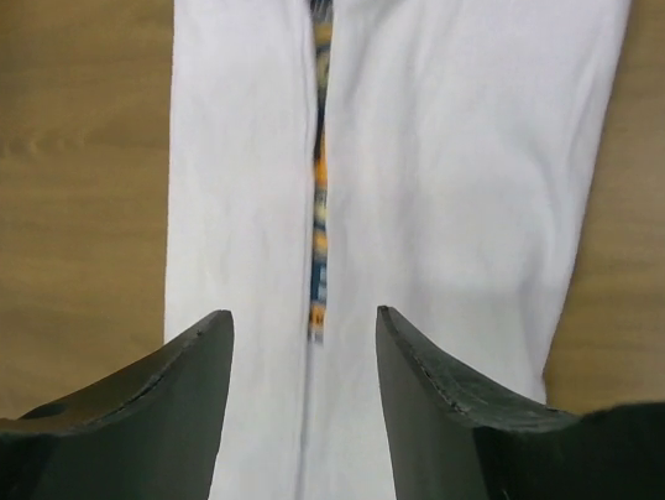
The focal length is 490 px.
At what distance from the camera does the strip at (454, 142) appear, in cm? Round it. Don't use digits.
Twenty-four centimetres.
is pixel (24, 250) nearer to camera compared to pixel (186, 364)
No.
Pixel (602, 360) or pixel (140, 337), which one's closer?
Pixel (602, 360).
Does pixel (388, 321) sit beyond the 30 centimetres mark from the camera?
No.
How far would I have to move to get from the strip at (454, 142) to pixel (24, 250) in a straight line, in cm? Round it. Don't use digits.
Thirty-six centimetres.
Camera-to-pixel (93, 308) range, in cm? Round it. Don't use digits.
Thirty-seven centimetres.
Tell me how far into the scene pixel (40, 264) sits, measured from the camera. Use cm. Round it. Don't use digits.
Forty centimetres.
